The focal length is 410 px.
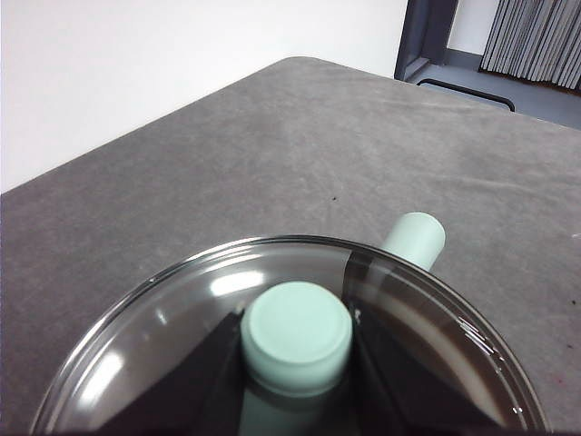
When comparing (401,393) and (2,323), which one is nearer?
(401,393)

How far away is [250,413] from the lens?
0.10m

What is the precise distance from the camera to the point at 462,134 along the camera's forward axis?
59.1 cm

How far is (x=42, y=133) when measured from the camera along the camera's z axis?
45.0 centimetres

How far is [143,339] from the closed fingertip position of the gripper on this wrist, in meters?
0.07

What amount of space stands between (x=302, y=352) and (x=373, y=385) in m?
0.02

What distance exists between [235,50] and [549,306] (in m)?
0.56

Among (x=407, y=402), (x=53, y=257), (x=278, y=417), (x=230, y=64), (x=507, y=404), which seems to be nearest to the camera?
(x=407, y=402)

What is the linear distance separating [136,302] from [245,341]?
0.08m

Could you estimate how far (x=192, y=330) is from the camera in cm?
16.1

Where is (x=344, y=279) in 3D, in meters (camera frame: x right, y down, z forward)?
(0.020, 0.026, 0.177)

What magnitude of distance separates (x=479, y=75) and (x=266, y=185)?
303.7 centimetres

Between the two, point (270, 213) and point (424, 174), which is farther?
point (424, 174)

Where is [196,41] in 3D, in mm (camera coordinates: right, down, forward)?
(-143, -250, 586)

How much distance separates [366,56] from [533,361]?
957 millimetres

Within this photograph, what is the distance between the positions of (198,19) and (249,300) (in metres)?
0.52

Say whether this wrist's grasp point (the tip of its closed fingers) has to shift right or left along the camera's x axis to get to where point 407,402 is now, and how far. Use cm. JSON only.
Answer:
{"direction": "right", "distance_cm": 1.8}

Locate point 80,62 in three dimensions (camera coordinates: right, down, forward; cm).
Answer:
(-23.8, -17.1, 45.4)

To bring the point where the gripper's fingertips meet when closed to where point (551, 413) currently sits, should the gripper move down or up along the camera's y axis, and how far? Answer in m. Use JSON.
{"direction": "down", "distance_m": 0.106}

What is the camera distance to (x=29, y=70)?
1.359ft

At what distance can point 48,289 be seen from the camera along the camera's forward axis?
1.126ft

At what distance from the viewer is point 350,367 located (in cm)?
10.1

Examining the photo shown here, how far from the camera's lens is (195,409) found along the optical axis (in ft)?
0.24

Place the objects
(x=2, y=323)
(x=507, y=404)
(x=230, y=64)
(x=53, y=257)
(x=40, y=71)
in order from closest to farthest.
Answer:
(x=507, y=404)
(x=2, y=323)
(x=53, y=257)
(x=40, y=71)
(x=230, y=64)

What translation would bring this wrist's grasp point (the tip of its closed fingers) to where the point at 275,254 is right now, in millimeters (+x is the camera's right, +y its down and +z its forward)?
(-11, -13, 62)

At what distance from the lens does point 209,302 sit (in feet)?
0.56

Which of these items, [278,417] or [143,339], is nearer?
[278,417]
